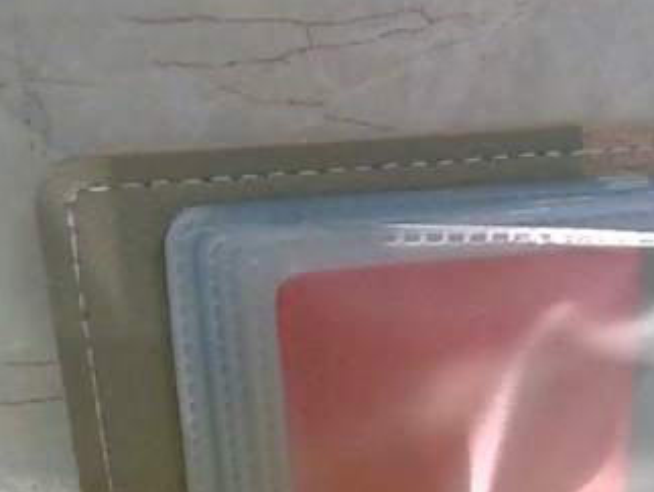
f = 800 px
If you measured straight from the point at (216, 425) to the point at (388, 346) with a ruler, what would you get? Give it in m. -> 0.021 meters.
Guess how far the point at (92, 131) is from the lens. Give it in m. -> 0.087 meters.
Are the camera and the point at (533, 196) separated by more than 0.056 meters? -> Yes.
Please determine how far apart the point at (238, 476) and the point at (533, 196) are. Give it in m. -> 0.046 meters.
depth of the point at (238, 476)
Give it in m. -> 0.089 meters.
